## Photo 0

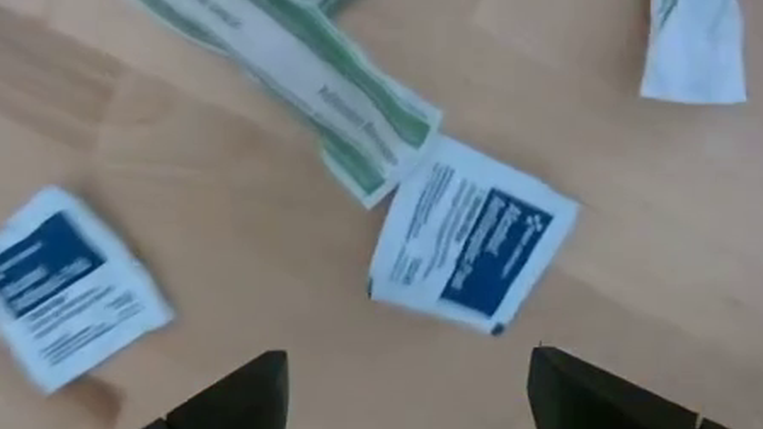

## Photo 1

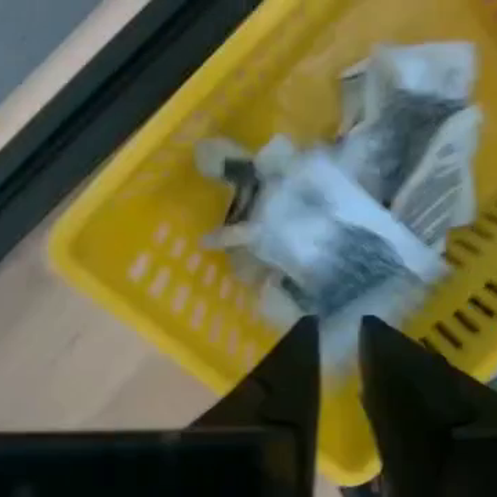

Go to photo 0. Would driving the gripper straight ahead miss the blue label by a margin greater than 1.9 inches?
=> No.
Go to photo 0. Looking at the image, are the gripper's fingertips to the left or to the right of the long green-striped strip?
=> Right.
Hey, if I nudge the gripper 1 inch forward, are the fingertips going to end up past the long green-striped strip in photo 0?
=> No.
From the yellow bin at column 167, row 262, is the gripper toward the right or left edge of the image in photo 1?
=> Right.
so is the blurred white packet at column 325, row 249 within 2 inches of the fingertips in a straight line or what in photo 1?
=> Yes.
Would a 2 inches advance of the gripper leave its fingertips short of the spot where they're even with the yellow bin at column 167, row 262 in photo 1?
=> No.
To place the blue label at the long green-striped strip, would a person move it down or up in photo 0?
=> Up.
